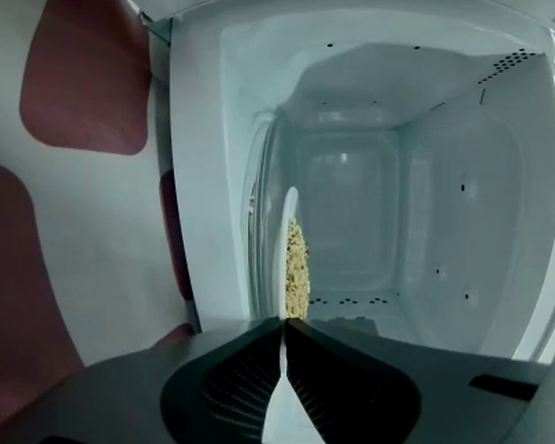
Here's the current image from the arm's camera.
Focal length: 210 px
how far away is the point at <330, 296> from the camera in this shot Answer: 342 millimeters.
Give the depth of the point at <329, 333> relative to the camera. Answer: 82 millimeters.
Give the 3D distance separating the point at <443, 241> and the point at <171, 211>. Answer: 273 millimeters.
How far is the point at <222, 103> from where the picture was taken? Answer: 83 millimeters.
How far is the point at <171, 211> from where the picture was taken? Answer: 109 millimeters.
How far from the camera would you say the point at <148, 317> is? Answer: 83 millimeters.
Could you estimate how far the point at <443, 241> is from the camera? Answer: 205 millimeters.
